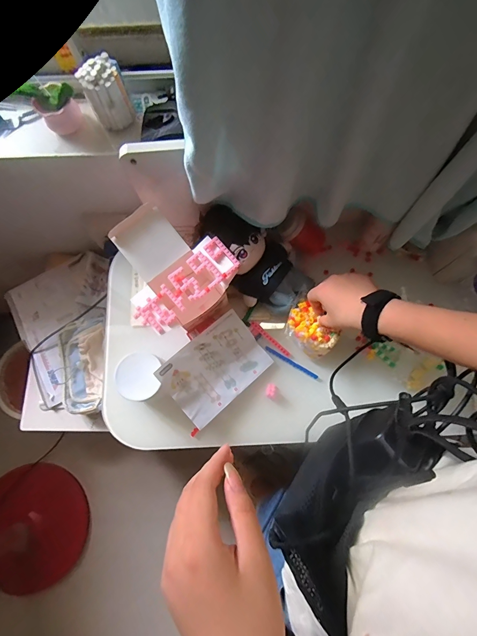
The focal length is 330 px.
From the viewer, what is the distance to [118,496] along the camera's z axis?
1.230 metres

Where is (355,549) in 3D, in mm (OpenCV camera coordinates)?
(97, 194, 273)

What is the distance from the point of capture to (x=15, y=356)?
108.9cm

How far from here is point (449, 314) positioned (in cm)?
36.1

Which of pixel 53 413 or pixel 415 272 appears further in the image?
pixel 53 413

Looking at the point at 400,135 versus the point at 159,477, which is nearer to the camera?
the point at 400,135

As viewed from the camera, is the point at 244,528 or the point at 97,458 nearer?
the point at 244,528

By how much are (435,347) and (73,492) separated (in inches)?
52.23

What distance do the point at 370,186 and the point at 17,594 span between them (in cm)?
154.8

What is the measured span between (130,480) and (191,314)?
0.957 m

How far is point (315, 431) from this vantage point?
54.0 cm

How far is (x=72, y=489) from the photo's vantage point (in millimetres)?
1205

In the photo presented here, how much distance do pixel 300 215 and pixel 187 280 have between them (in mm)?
226

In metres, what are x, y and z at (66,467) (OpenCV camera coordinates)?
(-0.645, 0.561, 1.223)

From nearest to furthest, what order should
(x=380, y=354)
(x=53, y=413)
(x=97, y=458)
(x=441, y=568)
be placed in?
(x=441, y=568) < (x=380, y=354) < (x=53, y=413) < (x=97, y=458)

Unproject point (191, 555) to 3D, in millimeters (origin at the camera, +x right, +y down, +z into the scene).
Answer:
(-30, 150, 206)

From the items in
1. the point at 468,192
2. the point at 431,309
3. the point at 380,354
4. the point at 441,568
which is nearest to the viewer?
the point at 441,568

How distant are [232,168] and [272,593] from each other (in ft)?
1.416

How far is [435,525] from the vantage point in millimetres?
218

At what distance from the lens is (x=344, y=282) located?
0.440 m

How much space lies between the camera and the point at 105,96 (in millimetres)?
447

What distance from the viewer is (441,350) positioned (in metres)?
0.362

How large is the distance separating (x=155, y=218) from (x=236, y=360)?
0.266 m
